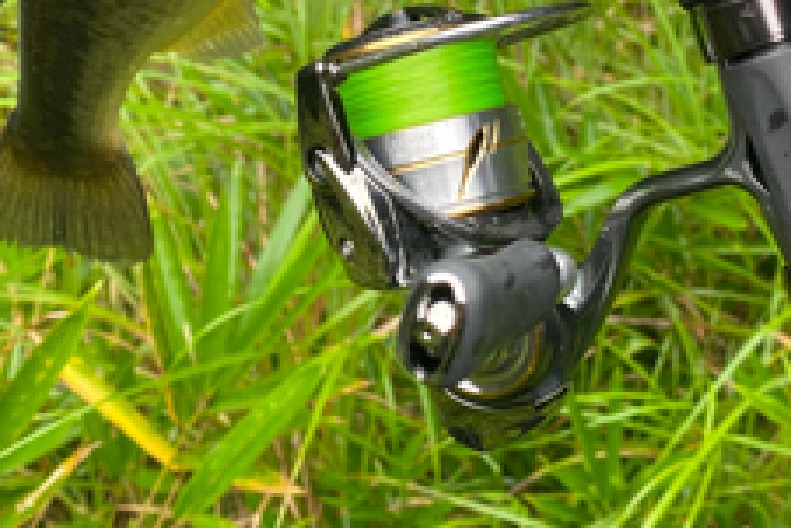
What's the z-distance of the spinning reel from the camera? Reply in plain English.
0.374 metres, roughly.
